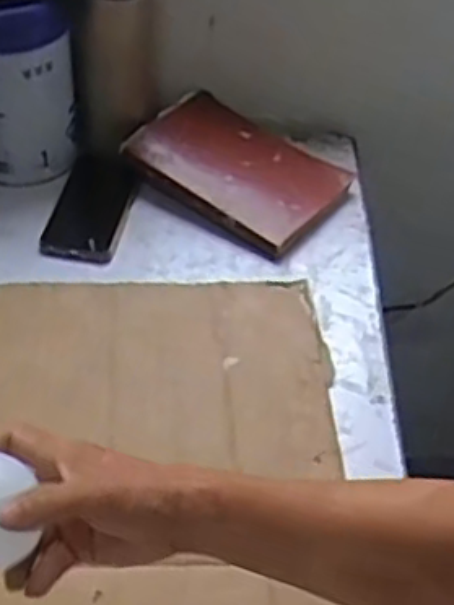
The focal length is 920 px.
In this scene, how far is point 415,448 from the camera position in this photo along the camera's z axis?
1.43m

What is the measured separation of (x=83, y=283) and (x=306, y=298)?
0.22 meters

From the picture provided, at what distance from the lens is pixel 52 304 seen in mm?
853

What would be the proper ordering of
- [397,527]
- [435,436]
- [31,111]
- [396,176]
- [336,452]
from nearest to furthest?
[397,527] < [336,452] < [31,111] < [396,176] < [435,436]

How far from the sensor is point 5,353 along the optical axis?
0.79 metres

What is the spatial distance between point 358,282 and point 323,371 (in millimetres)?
131

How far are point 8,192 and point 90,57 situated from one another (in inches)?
6.49

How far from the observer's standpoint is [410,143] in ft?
3.86

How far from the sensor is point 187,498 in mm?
497

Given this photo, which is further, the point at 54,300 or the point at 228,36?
the point at 228,36

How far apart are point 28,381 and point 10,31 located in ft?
1.15

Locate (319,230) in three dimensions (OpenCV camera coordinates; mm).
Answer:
(93, -73, 954)

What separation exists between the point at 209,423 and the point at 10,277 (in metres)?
0.26

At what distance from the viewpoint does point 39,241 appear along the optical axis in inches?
36.34

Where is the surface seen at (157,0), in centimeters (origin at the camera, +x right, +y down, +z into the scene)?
(-7.5, -31.7, 99.2)

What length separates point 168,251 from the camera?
0.93m

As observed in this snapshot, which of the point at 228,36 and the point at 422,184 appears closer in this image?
the point at 228,36

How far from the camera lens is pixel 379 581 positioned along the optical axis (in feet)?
1.62

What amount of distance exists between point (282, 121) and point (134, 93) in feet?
0.67

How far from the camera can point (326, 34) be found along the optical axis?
1.05 m

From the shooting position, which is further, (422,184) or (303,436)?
(422,184)

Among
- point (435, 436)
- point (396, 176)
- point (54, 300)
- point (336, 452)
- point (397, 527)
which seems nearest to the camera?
point (397, 527)

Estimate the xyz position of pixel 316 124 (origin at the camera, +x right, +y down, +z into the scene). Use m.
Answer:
(0.104, -0.209, 1.116)
